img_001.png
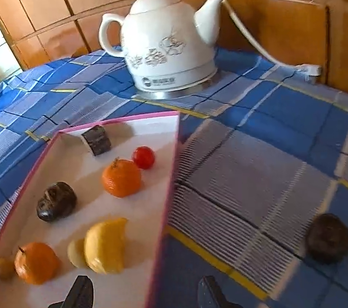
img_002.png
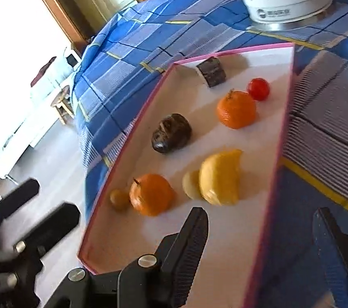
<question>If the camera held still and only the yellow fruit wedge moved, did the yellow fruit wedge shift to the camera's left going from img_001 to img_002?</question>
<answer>No.</answer>
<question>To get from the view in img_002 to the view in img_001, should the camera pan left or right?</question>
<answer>Right.</answer>
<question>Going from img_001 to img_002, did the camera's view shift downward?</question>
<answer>Yes.</answer>
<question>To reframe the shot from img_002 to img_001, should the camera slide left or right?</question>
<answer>Right.</answer>
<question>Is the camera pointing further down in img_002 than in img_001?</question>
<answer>Yes.</answer>
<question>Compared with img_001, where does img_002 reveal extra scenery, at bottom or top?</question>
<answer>Bottom.</answer>
